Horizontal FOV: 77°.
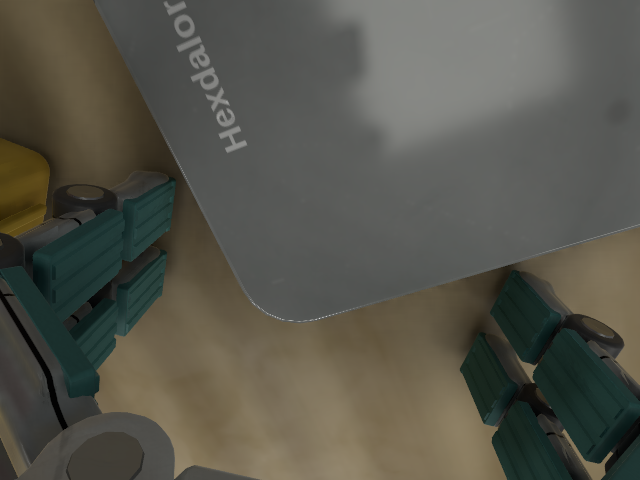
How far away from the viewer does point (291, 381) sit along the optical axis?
175 mm

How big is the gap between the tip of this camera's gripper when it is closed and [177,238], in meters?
0.059

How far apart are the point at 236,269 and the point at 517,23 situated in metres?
0.106

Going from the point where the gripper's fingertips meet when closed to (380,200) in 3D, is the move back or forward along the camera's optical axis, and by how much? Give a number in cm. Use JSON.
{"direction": "back", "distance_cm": 2.6}

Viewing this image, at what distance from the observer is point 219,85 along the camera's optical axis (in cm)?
11.1

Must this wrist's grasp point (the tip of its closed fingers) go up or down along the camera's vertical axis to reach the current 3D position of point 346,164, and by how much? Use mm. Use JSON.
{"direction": "up", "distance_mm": 38}

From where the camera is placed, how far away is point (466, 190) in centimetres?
11.9

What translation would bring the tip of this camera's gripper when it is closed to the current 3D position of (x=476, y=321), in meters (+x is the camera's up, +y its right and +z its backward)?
(-0.017, 0.058, -0.010)

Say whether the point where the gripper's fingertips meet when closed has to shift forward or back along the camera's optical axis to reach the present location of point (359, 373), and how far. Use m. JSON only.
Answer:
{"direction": "forward", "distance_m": 0.023}

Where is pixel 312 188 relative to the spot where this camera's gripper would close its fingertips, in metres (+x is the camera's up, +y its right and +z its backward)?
(0.031, -0.006, 0.027)

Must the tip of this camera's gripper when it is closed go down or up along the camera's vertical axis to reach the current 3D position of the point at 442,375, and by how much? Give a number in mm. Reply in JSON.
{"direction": "down", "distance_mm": 42}

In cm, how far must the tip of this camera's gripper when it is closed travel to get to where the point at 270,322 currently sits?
3.4

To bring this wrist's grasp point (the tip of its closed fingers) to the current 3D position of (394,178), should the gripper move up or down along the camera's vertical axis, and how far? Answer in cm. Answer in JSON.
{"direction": "up", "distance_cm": 3.4}

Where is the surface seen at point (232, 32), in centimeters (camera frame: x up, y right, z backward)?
(5.5, -2.3, -10.6)

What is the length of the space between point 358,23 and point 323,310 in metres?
0.088

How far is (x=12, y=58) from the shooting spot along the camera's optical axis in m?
0.128

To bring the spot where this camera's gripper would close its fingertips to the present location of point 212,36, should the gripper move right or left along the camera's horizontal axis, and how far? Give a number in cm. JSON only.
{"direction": "left", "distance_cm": 3.2}

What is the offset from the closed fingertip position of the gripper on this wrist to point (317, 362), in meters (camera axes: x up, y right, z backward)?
(-0.037, -0.005, -0.022)

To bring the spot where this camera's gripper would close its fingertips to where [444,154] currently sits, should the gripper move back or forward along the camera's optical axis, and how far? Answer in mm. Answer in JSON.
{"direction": "back", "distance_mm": 33}

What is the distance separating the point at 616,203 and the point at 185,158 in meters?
0.129
